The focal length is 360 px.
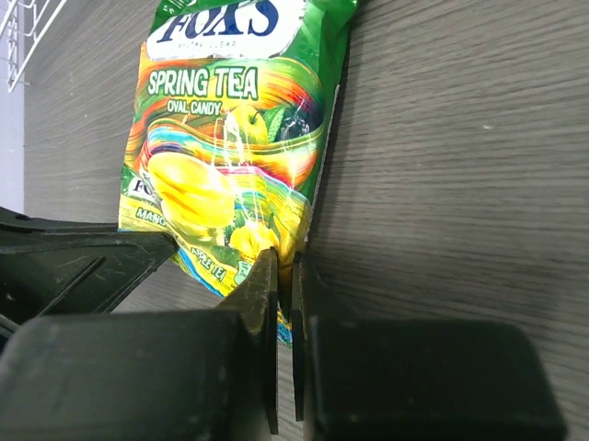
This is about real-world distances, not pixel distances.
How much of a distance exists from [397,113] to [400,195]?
2.8cm

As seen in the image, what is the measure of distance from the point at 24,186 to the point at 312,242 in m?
0.577

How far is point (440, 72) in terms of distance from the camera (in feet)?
0.373

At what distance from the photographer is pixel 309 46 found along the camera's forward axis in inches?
4.92

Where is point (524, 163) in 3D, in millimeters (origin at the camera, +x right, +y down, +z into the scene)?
(63, -16, 98)

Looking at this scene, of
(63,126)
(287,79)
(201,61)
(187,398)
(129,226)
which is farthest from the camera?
(63,126)

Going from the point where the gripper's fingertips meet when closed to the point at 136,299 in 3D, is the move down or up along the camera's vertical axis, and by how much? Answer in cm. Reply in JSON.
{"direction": "down", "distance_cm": 4.2}

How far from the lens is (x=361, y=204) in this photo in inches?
5.28

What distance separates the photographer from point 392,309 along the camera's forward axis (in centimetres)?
12.6

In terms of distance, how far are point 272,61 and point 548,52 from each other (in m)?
0.085

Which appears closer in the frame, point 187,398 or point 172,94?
point 187,398

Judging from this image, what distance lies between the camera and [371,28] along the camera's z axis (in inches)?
5.15

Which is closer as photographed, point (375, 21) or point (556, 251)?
point (556, 251)

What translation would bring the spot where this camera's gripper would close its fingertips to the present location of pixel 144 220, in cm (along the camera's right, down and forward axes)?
(-7.6, -1.7, 3.9)

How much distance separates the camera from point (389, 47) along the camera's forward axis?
0.413 ft

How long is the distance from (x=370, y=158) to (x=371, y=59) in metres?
0.036

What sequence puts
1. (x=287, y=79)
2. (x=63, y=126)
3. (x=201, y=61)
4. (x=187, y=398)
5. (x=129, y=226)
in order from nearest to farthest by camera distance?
(x=187, y=398) → (x=287, y=79) → (x=201, y=61) → (x=129, y=226) → (x=63, y=126)

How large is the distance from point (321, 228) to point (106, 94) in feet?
0.870

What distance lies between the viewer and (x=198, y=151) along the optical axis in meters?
0.154

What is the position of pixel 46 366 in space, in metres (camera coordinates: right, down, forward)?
(-0.022, 0.013, 0.032)

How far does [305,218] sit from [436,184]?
0.048m

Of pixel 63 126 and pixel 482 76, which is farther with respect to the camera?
pixel 63 126

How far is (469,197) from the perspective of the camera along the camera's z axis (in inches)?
4.25

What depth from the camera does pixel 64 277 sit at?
0.183 meters

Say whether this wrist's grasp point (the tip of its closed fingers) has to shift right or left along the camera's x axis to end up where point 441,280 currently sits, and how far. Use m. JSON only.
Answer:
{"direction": "right", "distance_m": 0.049}

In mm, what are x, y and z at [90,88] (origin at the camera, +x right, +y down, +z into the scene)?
(-194, -125, 338)

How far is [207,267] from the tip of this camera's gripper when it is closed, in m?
0.044
